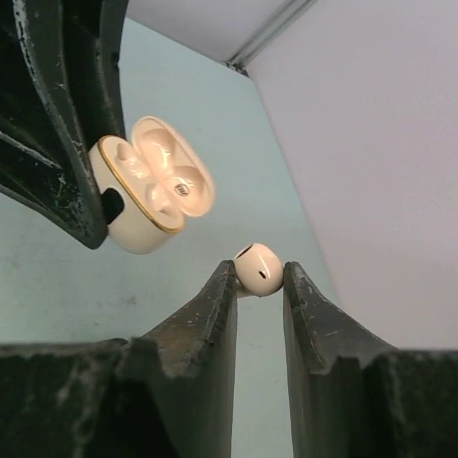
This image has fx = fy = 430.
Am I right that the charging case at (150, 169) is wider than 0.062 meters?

no

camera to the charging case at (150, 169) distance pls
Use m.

approx. 0.195 meters

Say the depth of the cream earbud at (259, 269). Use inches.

approx. 5.4 inches

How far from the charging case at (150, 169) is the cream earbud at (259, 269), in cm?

approx. 8.5 centimeters

